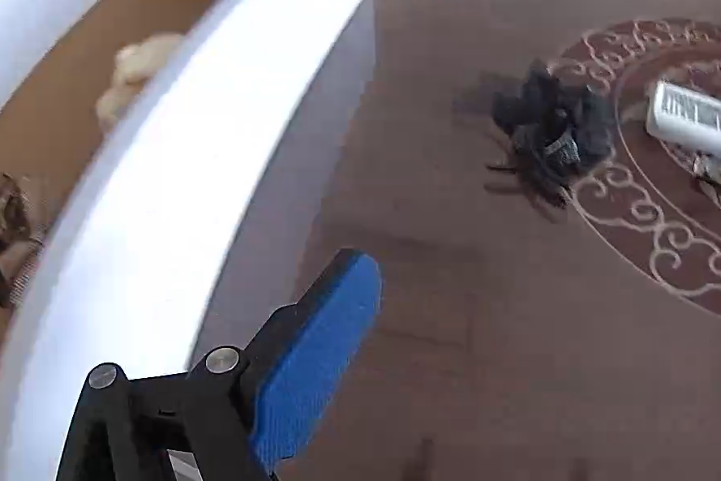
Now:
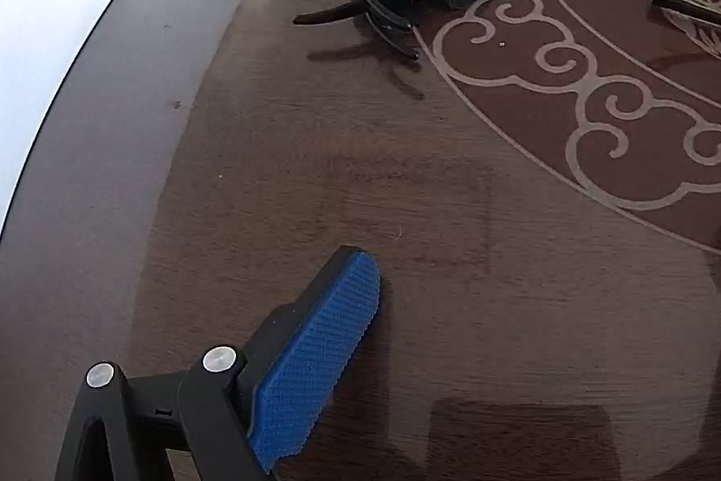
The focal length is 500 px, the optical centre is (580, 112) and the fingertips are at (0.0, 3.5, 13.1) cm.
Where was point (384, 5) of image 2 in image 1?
[554, 171]
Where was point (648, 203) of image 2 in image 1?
[691, 292]
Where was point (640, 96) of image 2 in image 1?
[686, 235]
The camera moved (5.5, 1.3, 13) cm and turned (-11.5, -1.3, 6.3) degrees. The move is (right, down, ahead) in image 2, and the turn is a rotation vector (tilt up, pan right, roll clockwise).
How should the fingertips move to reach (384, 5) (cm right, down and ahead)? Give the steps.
Match in image 1: (554, 171)
Lens distortion: too large to triangulate
Depth ≈ 15.9 cm
Right of the camera ≈ -6.7 cm
Down from the camera ≈ -3.7 cm
Offset = (right, down, depth) − fingertips = (-6.7, -3.7, 15.9) − (0.0, 3.5, 13.1) = (-6.7, -7.2, 2.8) cm
Would the fingertips close on that exact spot? no
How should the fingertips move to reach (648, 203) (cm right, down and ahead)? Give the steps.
Match in image 1: (691, 292)
Lens distortion: too large to triangulate
Depth ≈ 13.7 cm
Right of the camera = (x − centre x) × depth ÷ focal length = (648 − 580) × 13.7 ÷ 500 = 1.9 cm
Down from the camera = (y − centre y) × depth ÷ focal length = (203 − 112) × 13.7 ÷ 500 = 2.5 cm
Offset = (right, down, depth) − fingertips = (1.9, 2.5, 13.7) − (0.0, 3.5, 13.1) = (1.9, -1.0, 0.6) cm
Would the fingertips close on that exact spot? maybe
